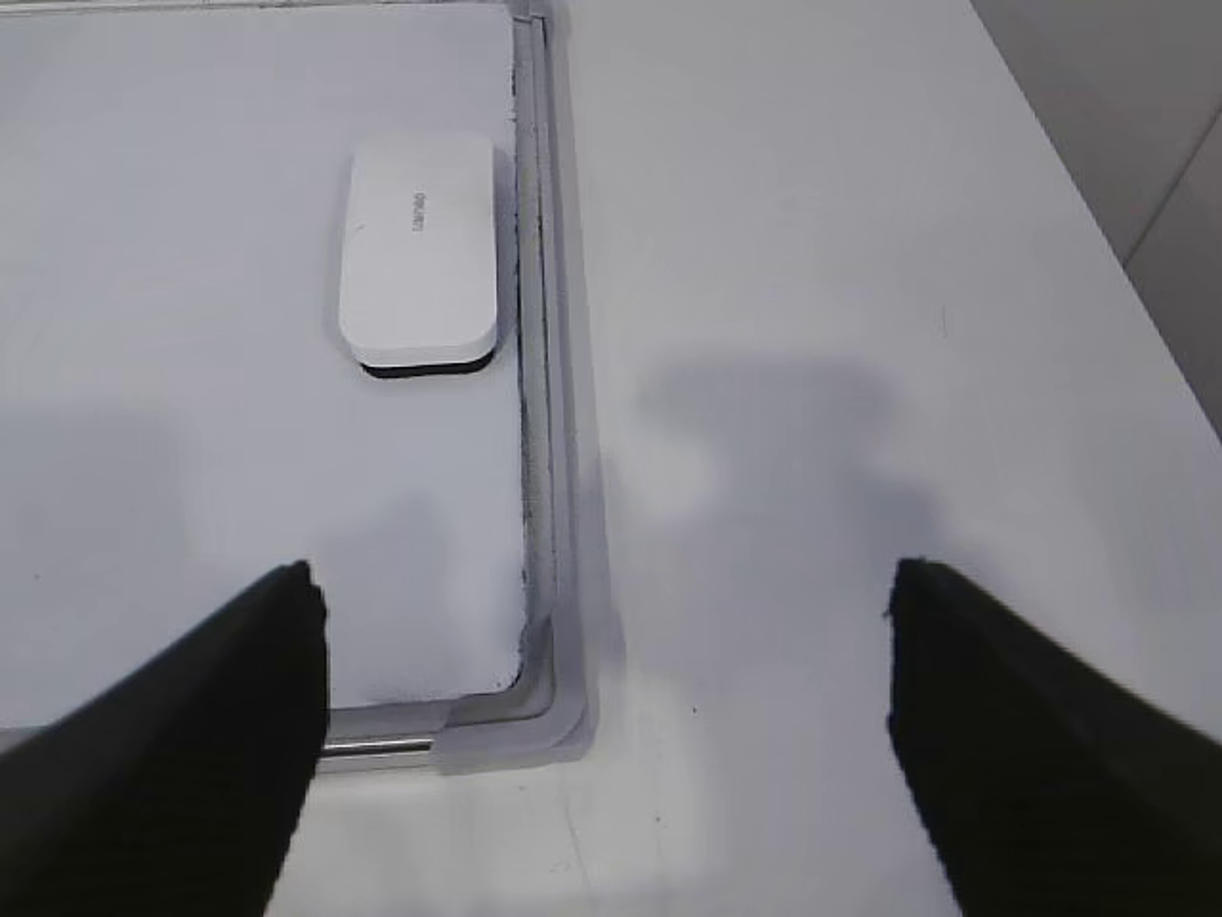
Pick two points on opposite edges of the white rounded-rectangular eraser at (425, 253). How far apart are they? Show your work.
Physical size: about 6.1 cm
Edges: (343, 255), (496, 252)
Apparent size = sqrt((496 - 343)^2 + (255 - 252)^2) = 153 px
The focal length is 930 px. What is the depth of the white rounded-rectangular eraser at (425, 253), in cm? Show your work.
Depth = focal length * physical size / apparent size = 930 * 6.1 / 153 = 37.1 cm
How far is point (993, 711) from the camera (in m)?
0.093
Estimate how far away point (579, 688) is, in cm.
30.5
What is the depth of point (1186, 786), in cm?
7.2
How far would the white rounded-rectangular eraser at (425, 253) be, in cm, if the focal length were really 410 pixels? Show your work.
Depth = focal length * physical size / apparent size = 410 * 6.1 / 153 = 16.3 cm
